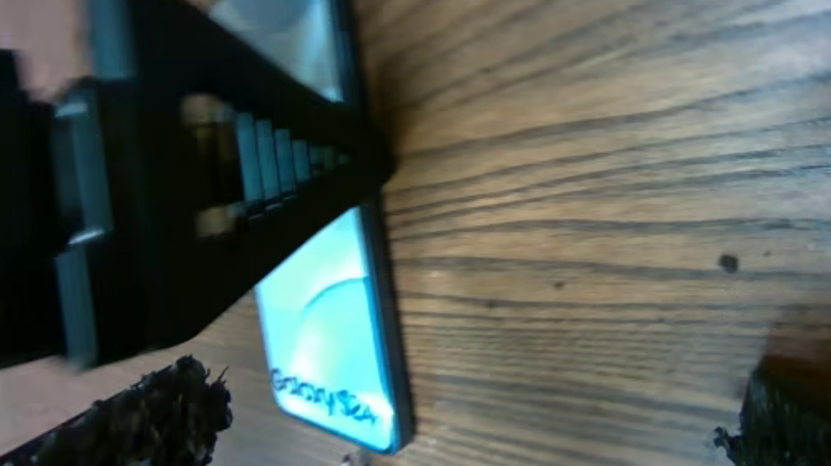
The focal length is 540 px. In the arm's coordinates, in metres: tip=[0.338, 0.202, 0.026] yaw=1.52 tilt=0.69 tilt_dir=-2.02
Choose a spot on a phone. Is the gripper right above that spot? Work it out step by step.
Phone: pixel (325, 296)
Going straight down, the gripper lands at: (587, 322)
Gap right in the image ≈ -0.093 m
Gap up in the image ≈ -0.015 m, ignoring height (the point only appears above the landing spot because of the viewpoint)
Image right, in the arm's axes = (cos(yaw), sin(yaw)) = (cos(1.52), sin(1.52)) = (0.051, 0.999)
Image up, in the arm's axes = (-sin(yaw), cos(yaw)) = (-0.999, 0.051)
Move = gap right × image right + gap up × image up = -0.093 × (0.051, 0.999) + (-0.015) × (-0.999, 0.051) = (0.010, -0.094) m
New position = tip + move = (0.338, 0.202) + (0.010, -0.094) = (0.348, 0.108) m
Length of the move = √(0.010² + (-0.094)²) = 0.095 m
Lined up (within 0.02 m)? 0.095 ≥ 0.02, so no
